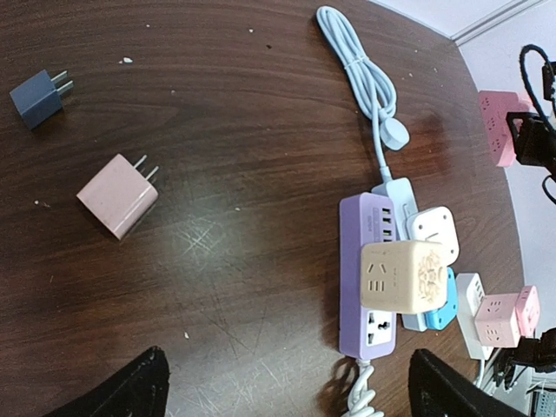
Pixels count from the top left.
Moving left or right — which one takes the gripper away from the purple plastic power strip?
Answer:
Left
Getting the plug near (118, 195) to the purple plastic power strip means moving it which way on screen, right or left?
Answer:
Right
Does moving the purple plastic power strip to where the plug is mean moving it farther from the camera or closer to the camera?
Answer:
Closer
For a robot that picked up the plug, which way would it carry it to reach the beige cube adapter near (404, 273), left or right in the frame?
Answer:
Right
After the gripper moves 260 mm in its pointing direction, are the fingertips beyond the point level with the beige cube adapter?
Answer:
Yes
To get the plug to the beige cube adapter, which way does it have to go in the frame: down or up?
Answer:
Down
